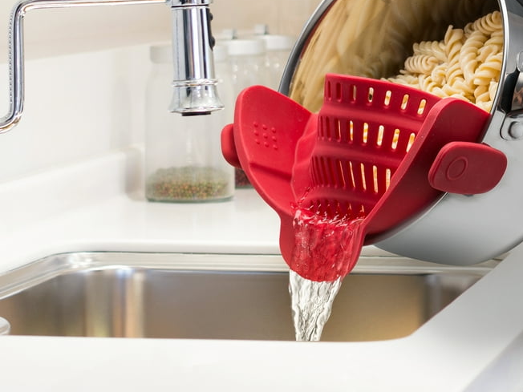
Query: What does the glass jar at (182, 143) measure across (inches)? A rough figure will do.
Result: 3 in.
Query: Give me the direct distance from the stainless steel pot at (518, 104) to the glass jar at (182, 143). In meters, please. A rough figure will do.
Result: 0.53 m.
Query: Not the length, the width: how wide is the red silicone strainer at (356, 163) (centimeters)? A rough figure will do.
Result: 20 cm.
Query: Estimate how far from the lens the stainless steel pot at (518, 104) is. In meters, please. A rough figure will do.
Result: 1.04 m.
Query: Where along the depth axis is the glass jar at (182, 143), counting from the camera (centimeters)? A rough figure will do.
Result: 149 cm.
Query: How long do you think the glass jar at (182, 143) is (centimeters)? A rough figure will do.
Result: 17 cm.
